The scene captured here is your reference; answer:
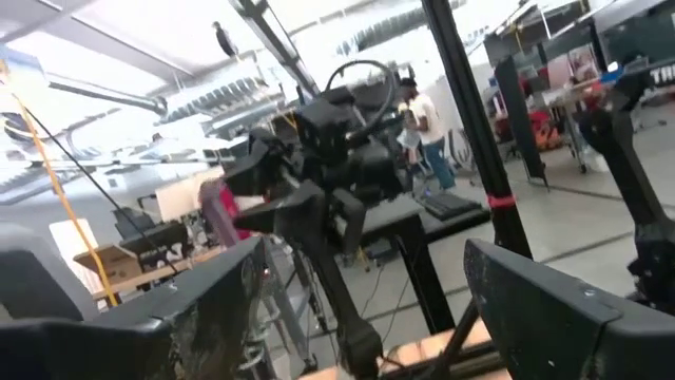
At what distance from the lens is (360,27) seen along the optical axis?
4.252 meters

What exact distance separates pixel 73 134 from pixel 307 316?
13.983 ft

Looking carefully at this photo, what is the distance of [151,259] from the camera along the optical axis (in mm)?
2247

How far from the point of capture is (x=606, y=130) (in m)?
0.583

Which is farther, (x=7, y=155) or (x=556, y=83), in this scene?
(x=556, y=83)

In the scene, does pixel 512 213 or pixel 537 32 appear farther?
pixel 537 32

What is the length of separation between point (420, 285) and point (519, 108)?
11.051 feet

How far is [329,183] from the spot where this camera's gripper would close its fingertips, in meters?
0.266

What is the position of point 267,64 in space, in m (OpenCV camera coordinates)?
(-0.991, -1.743, 4.615)

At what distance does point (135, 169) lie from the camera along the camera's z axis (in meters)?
4.889

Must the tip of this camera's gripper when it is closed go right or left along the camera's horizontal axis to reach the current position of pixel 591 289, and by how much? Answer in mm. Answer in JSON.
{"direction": "right", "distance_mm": 42}

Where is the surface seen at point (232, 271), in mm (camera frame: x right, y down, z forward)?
(-25, 18, 78)

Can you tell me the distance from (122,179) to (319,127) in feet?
17.974

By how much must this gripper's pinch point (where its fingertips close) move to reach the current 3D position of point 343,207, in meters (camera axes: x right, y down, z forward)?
(-0.008, -0.006, 0.211)

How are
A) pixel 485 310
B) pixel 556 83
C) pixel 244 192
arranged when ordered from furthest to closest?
pixel 556 83 → pixel 244 192 → pixel 485 310

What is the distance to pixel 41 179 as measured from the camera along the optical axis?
4.132m

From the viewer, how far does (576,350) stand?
65 millimetres

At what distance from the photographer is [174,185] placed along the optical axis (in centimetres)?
204.9

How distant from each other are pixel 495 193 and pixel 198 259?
1.880 metres

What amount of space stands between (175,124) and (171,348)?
5.512 meters

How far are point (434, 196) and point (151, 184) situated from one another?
4642 millimetres

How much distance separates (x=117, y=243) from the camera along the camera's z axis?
86.48 inches

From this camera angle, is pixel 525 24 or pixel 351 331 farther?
pixel 525 24

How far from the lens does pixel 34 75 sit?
2.992 meters

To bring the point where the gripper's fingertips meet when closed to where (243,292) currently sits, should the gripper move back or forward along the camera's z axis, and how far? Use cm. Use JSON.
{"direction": "back", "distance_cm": 2.4}

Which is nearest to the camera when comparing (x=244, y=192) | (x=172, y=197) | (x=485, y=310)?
(x=485, y=310)

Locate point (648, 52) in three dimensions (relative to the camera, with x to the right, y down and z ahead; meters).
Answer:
(4.035, -1.856, 4.445)
